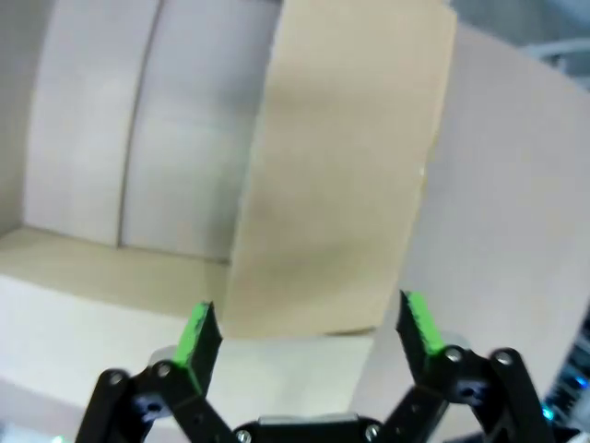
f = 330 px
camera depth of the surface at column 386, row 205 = 20.2 centimeters
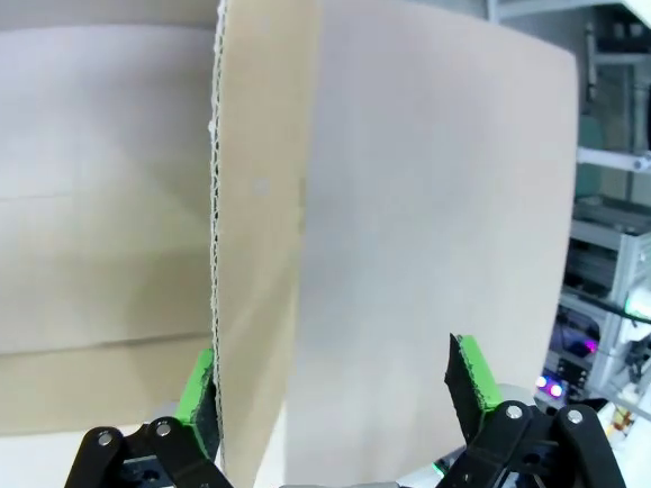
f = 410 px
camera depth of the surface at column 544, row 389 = 178.2 centimeters
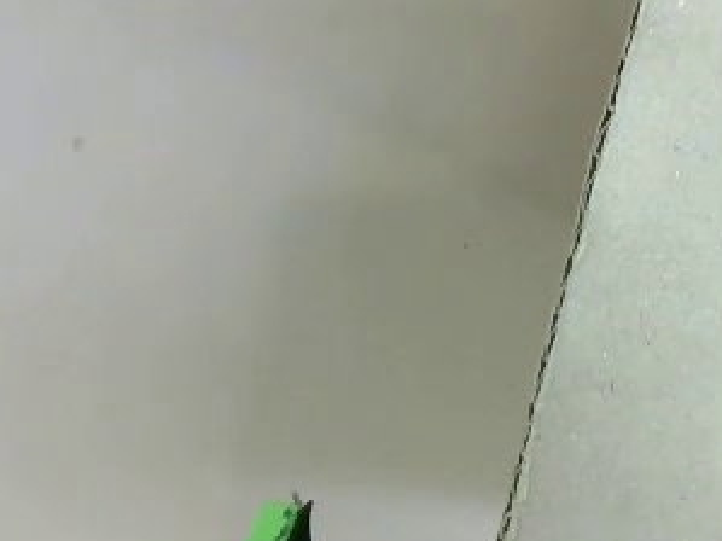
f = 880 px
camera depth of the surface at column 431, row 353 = 26.6 centimeters
